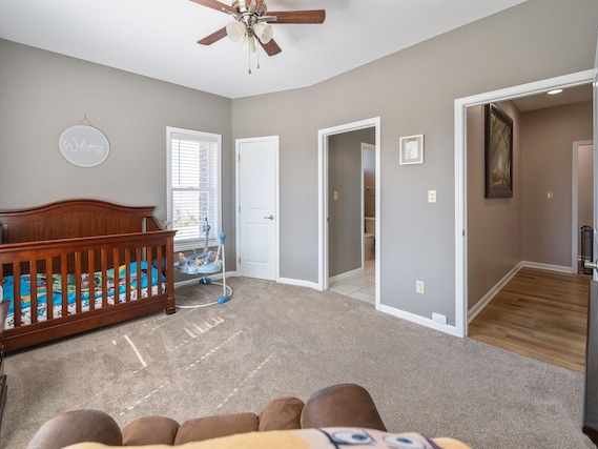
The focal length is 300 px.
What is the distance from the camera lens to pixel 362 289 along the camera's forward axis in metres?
3.94

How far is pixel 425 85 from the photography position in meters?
2.79

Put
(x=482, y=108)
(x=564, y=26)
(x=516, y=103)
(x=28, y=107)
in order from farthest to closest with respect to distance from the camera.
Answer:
(x=516, y=103) > (x=482, y=108) > (x=28, y=107) > (x=564, y=26)

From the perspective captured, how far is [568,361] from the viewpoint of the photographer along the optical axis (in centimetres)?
224

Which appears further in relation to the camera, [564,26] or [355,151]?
[355,151]

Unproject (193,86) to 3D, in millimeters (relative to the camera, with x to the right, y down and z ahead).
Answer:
(-1404, -1829, 3881)

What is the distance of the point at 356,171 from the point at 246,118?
1.86m

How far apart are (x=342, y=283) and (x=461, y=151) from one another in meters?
2.34

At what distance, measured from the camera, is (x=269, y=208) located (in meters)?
4.24

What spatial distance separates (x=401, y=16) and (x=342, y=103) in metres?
1.18

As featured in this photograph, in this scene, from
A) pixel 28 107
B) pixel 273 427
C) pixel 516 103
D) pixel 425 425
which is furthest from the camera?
pixel 516 103

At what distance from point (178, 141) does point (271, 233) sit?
5.79 ft

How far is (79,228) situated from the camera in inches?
117

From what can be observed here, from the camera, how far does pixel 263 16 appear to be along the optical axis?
2.06 meters

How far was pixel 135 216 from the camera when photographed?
134 inches

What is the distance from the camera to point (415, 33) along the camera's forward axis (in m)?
2.64

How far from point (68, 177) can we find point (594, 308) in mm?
3937

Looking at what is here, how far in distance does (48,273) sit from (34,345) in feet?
2.04

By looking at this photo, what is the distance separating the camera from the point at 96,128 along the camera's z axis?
123 inches

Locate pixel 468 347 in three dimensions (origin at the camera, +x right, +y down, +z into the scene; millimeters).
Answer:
(1332, 973, 2424)

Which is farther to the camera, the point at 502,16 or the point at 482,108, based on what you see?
the point at 482,108

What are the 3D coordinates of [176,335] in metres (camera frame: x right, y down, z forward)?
(-1.07, 0.96, 2.53)
